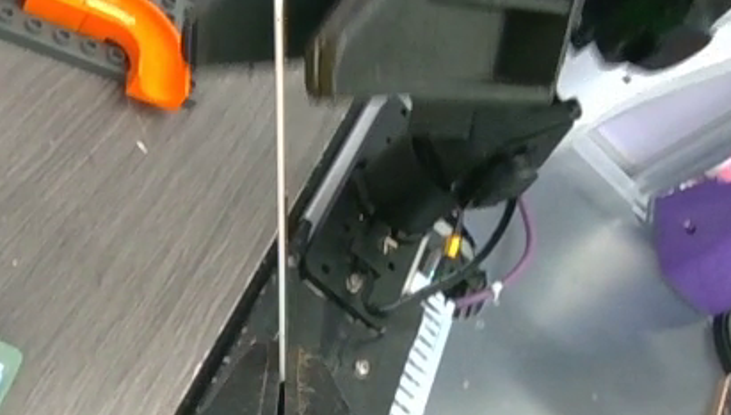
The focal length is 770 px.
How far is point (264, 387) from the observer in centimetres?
11.3

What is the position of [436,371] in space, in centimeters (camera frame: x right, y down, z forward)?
(4.6, 10.8, 50.3)

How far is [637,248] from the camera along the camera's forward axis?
75.8 cm

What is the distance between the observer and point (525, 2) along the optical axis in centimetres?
19.7

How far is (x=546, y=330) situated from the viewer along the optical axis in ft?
1.984

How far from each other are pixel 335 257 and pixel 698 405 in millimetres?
401

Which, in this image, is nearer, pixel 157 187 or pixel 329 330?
pixel 157 187

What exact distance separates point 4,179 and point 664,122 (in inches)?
24.06

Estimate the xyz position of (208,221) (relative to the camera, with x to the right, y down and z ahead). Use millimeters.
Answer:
(-93, 9, 446)

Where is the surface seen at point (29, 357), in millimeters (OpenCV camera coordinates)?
(-156, 69, 339)

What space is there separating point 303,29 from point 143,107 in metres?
0.284

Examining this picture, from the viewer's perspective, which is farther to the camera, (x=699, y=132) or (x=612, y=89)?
(x=699, y=132)

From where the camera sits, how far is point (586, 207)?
0.733m

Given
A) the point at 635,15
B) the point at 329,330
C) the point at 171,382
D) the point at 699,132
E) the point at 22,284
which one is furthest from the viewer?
the point at 699,132

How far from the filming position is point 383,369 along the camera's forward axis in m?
0.472

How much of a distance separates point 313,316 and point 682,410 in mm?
384

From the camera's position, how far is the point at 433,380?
49.8 centimetres

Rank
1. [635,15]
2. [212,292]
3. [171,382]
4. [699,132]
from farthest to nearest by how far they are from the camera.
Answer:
[699,132] → [212,292] → [171,382] → [635,15]

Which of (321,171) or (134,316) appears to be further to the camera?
(321,171)

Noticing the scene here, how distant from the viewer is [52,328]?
353 mm

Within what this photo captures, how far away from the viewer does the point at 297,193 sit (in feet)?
1.657

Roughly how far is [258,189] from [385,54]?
32.9cm

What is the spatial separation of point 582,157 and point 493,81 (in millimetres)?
600
